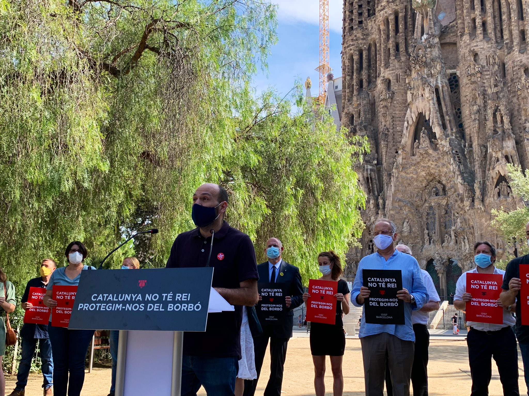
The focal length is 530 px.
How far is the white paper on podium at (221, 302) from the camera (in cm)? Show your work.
Opposite edges: (207, 309), (234, 309)
Actual size parallel to the image plane ≈ 14.9 cm
Size in the image = 234 − 207 = 27 px
Distance from the camera = focal length × actual size / size in the image = 530 × 14.9 / 27 = 292.5 cm
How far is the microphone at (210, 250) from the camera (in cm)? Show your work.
Opposite edges: (212, 229), (208, 266)
Actual size parallel to the image plane ≈ 23.5 cm
Size in the image = √((212 − 208)² + (266 − 229)²) = 37 px
Distance from the camera = focal length × actual size / size in the image = 530 × 23.5 / 37 = 336.6 cm
